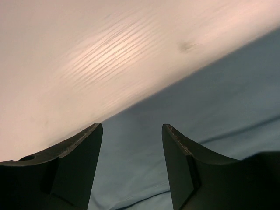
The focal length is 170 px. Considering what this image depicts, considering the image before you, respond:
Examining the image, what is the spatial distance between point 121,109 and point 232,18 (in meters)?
0.147

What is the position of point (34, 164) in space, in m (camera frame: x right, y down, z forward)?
(-0.036, 0.020, 0.059)

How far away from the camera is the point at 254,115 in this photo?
18.3 cm

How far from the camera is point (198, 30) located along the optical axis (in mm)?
169

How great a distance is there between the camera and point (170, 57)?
7.06 inches

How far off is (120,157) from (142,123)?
0.184ft

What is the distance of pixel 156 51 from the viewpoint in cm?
17.9

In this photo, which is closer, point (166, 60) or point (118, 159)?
point (166, 60)

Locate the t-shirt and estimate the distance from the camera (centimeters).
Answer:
[227,113], 18.7 centimeters

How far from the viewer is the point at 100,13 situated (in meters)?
0.175

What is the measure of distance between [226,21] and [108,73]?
0.425 ft

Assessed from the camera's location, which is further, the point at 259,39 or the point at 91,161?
the point at 259,39

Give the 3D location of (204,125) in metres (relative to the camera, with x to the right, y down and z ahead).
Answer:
(0.075, 0.020, 0.194)

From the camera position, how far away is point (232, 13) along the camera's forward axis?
161 millimetres

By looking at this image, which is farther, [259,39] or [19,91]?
[19,91]

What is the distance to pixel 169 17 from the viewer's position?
0.169 m

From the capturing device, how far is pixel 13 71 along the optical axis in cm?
20.5
